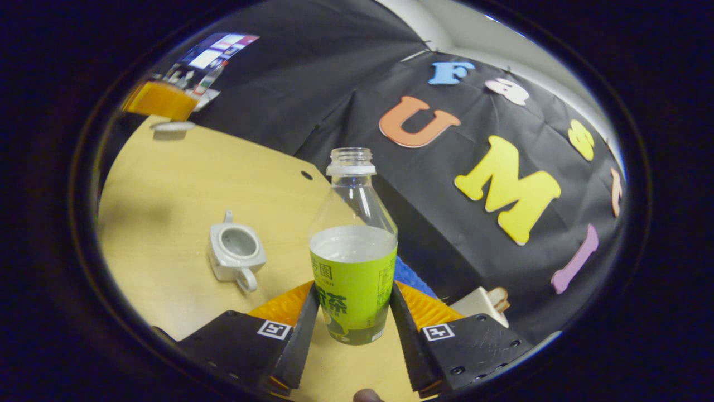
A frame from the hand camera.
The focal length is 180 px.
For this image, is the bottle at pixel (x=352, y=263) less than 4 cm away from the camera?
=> No
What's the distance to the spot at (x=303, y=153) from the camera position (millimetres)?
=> 958 mm
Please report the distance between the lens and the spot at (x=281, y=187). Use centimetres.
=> 51.5 cm
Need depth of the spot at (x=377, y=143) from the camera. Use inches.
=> 27.8 in
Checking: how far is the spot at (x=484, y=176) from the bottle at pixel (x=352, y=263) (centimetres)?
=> 59.2 cm
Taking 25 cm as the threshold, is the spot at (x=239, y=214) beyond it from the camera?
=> Yes
